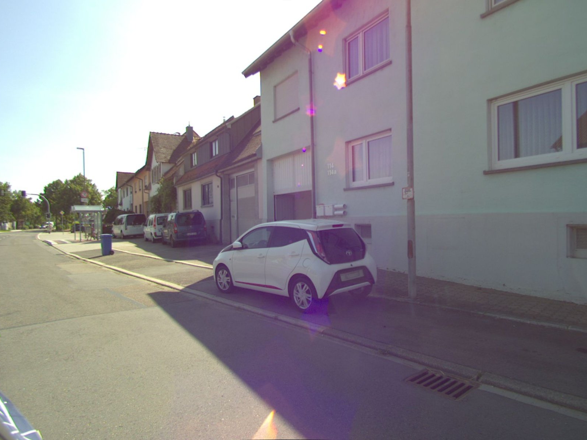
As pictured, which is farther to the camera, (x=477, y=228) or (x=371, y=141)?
(x=371, y=141)

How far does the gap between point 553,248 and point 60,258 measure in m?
15.3

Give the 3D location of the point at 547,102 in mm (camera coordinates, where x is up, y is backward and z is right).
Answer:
(2020, -6523, 4483)

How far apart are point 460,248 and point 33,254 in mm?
16874

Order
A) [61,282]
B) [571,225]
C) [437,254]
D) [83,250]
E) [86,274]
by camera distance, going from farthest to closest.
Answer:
[83,250] > [86,274] > [61,282] > [437,254] > [571,225]

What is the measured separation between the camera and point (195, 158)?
25405 millimetres

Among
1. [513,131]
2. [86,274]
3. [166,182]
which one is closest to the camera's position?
[513,131]

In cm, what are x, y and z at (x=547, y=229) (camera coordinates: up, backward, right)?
(-15, -605, 417)

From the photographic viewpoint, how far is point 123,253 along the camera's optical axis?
563 inches

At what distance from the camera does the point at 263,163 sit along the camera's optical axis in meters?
14.7

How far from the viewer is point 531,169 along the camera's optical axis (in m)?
6.26

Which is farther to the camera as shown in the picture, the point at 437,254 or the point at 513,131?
the point at 437,254

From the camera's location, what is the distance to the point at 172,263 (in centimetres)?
1092

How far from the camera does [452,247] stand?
24.8 feet

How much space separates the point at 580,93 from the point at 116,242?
802 inches

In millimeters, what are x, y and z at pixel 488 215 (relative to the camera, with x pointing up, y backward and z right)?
(77, -6905, 3642)

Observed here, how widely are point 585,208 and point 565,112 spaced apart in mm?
1527

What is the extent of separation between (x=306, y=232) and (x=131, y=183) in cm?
4795

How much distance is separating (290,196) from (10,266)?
32.3 feet

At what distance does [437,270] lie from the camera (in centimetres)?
772

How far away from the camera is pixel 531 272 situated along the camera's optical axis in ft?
20.6

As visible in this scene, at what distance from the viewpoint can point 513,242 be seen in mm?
6537

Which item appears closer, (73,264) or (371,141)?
(371,141)
